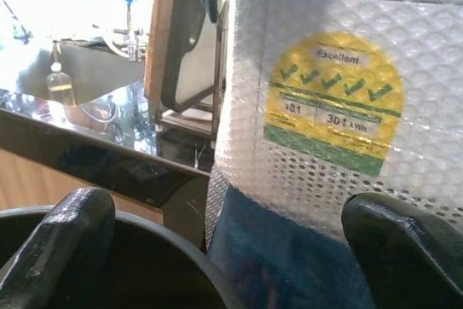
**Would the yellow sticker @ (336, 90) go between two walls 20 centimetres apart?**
yes

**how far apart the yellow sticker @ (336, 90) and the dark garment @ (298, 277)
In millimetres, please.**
183

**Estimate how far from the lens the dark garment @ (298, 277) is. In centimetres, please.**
31.4

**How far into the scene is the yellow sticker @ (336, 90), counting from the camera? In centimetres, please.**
20.6

